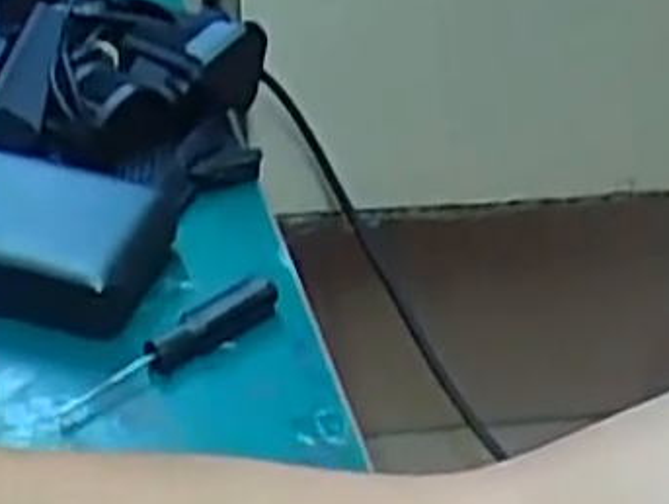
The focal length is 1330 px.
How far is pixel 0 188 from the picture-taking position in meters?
0.514

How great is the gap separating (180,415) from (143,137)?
16.3cm

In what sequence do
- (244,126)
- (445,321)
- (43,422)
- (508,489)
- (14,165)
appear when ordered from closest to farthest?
(508,489) → (43,422) → (14,165) → (244,126) → (445,321)

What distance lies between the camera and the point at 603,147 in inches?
28.93

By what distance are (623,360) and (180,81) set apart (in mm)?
457

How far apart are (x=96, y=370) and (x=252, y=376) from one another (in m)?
0.058

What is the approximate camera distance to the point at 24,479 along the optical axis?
24.0 centimetres

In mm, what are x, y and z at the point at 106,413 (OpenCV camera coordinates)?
(-81, 57, 474)

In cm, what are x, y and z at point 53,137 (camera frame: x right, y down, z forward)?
(-12.2, -4.9, 57.0)

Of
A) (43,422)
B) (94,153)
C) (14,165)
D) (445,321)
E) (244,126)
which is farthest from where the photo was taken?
(445,321)

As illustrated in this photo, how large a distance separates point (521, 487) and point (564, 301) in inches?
21.76

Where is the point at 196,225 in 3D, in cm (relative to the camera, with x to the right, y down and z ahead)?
(-5.8, -1.1, 56.1)

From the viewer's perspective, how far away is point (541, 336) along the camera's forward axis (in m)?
0.890

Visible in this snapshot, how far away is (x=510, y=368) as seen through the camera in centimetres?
92.2

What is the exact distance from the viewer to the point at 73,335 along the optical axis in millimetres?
498

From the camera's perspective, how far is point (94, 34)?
0.633 meters

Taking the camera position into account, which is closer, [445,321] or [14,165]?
[14,165]

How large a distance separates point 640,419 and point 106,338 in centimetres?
23.7

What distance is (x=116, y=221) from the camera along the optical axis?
0.507 m

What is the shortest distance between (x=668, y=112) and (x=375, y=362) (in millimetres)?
250

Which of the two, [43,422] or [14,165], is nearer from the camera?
[43,422]

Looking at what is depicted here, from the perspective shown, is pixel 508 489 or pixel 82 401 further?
pixel 82 401

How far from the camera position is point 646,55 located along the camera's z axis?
72.1 cm
